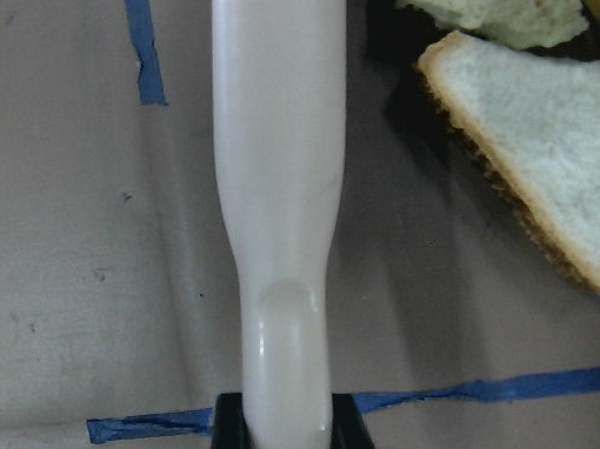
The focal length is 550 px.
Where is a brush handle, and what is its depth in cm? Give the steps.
Pixel: (281, 182)
Edges: (226, 229), (333, 229)
Apparent size = 333 − 226 = 107 px
Physical size ≈ 2.9 cm
Distance = focal length × physical size / apparent size = 550 × 2.9 / 107 = 14.9 cm
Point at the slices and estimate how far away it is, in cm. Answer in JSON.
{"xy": [541, 172], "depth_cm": 19.3}
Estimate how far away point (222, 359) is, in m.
0.231
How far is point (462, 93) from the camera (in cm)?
19.5
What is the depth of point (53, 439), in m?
0.244
